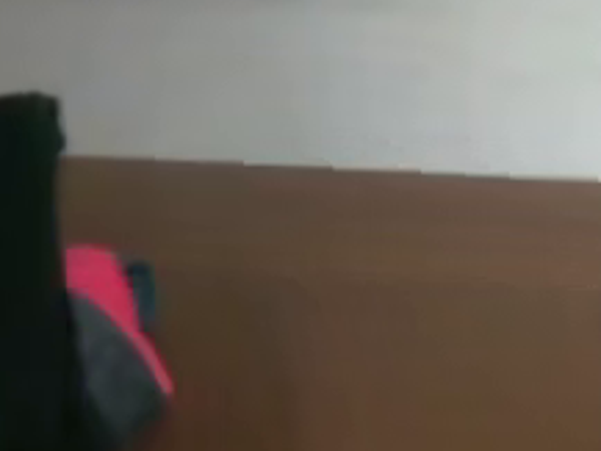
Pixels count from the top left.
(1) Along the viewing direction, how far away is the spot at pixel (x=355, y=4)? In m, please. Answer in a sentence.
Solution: The spot at pixel (x=355, y=4) has a depth from the camera of 0.593 meters.
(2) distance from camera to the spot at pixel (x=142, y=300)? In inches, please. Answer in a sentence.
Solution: The distance between the lens and the spot at pixel (x=142, y=300) is 18.0 inches.
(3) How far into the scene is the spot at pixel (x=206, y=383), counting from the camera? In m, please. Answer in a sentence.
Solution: Looking through the camera, the spot at pixel (x=206, y=383) is about 0.426 meters away.
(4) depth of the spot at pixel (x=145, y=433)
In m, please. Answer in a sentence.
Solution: The spot at pixel (x=145, y=433) appears at a camera distance of 0.396 meters.
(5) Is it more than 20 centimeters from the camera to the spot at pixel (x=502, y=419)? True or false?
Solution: true
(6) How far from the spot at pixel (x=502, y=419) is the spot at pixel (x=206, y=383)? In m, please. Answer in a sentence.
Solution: As the crow flies, the spot at pixel (x=206, y=383) to the spot at pixel (x=502, y=419) is 0.138 meters.
